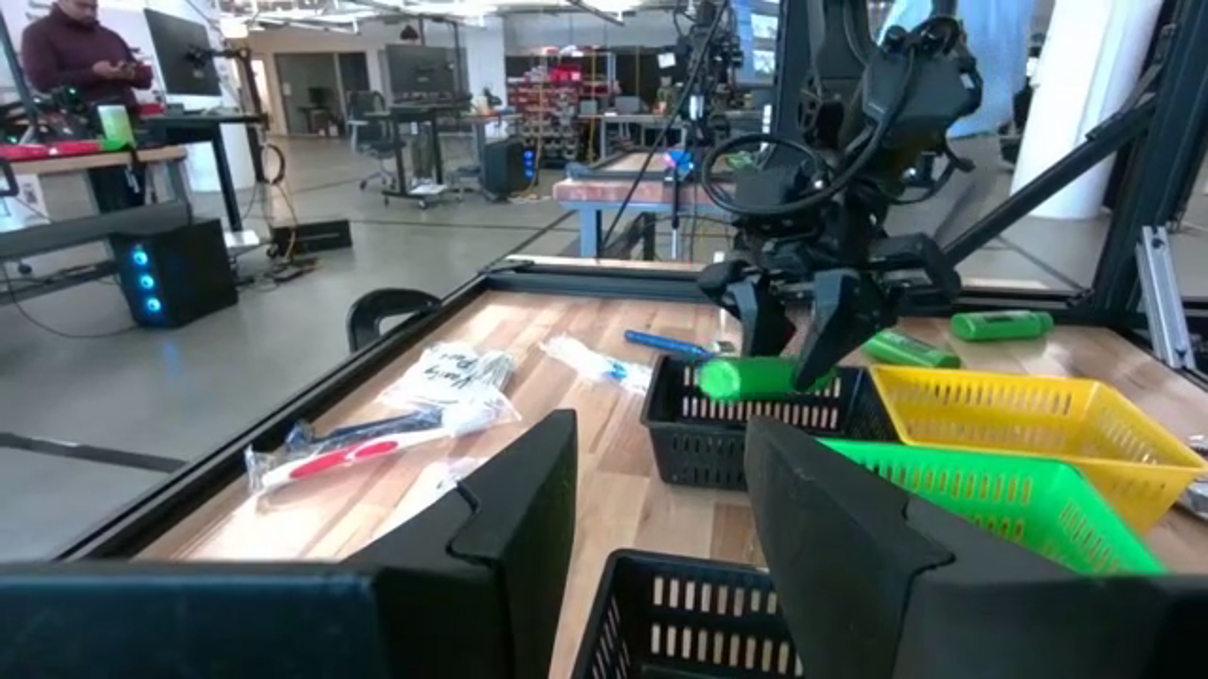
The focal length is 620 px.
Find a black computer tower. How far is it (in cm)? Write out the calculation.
Location: (174, 264)
Edge pixels: (164, 230), (186, 322)
Size in the image = √((186 − 164)² + (322 − 230)²) = 95 px
Actual size ≈ 43.2 cm
Distance = focal length × actual size / size in the image = 620 × 43.2 / 95 = 281.9 cm
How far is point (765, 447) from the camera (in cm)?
9.4
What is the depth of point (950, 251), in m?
0.66
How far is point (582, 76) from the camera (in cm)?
426.7
